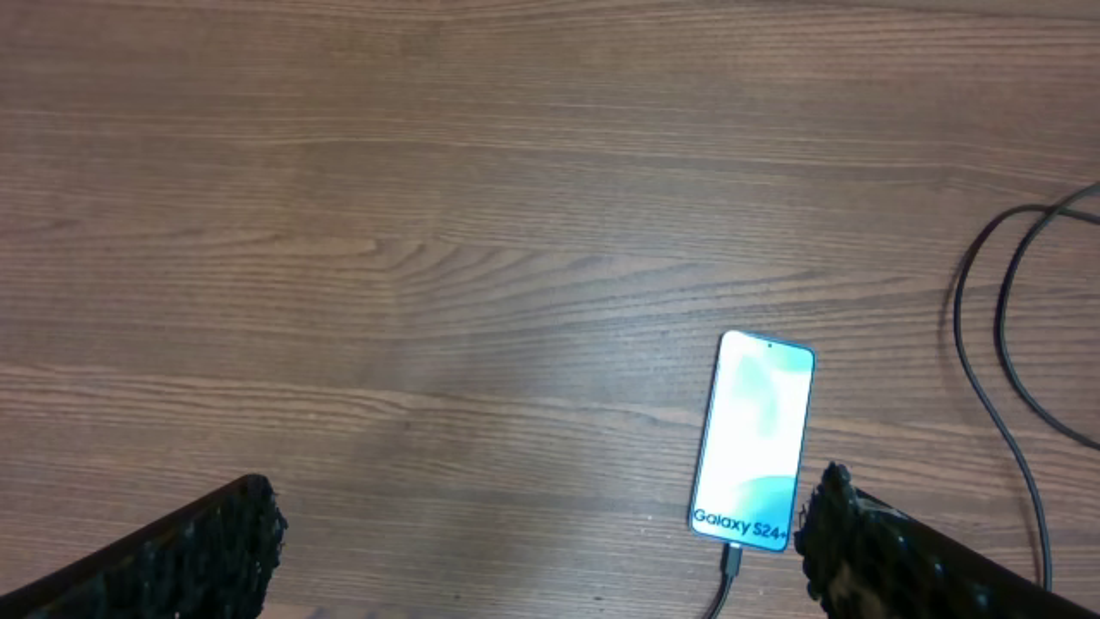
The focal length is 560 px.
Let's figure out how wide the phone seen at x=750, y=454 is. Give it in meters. 0.075
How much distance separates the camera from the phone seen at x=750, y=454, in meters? 0.429
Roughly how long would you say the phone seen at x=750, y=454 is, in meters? 0.158
